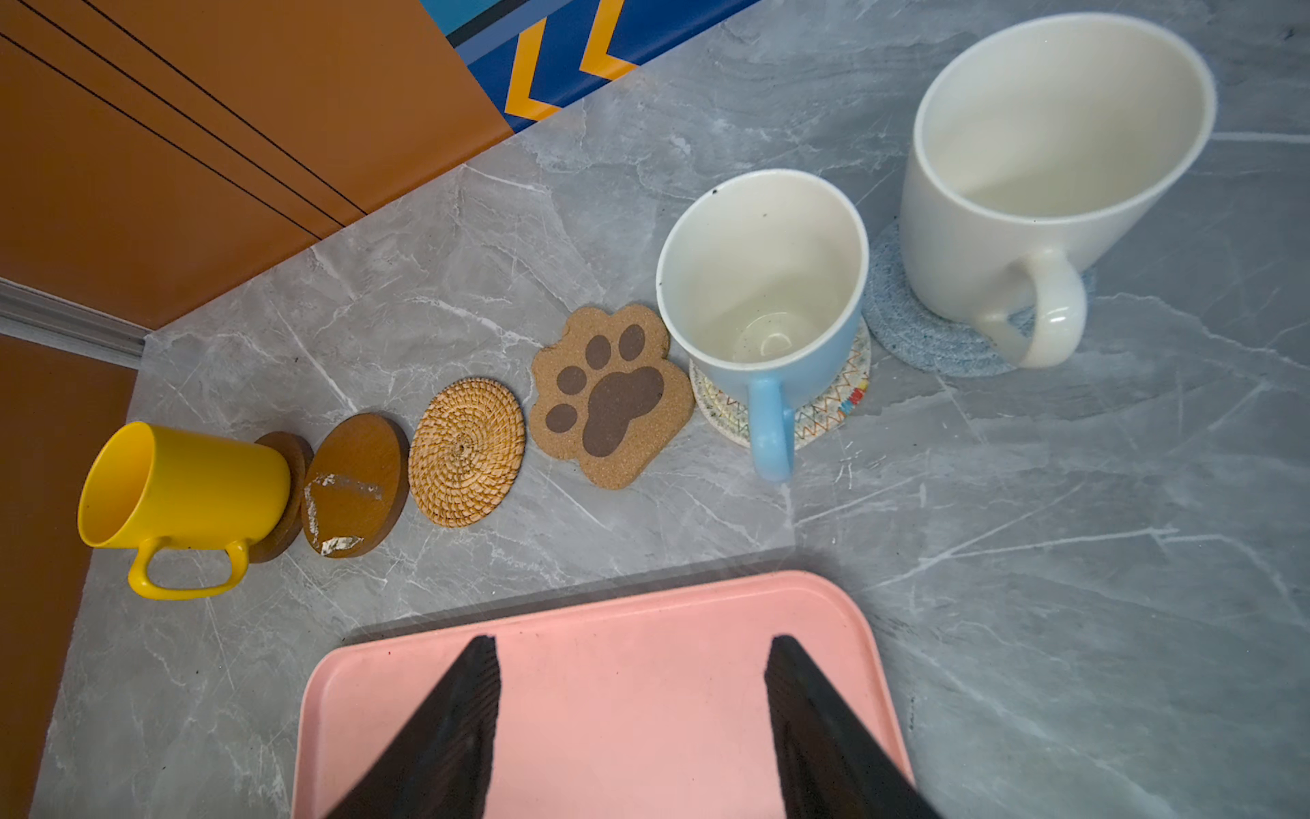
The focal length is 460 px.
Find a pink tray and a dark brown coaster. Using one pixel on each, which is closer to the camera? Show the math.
Pink tray: pixel (634, 729), depth ≈ 25.2 cm
Dark brown coaster: pixel (357, 484), depth ≈ 36.9 cm
Depths: 25.2 < 36.9
Answer: pink tray
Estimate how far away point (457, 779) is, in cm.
7.5
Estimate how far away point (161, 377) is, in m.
0.558
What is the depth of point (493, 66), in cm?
41.2
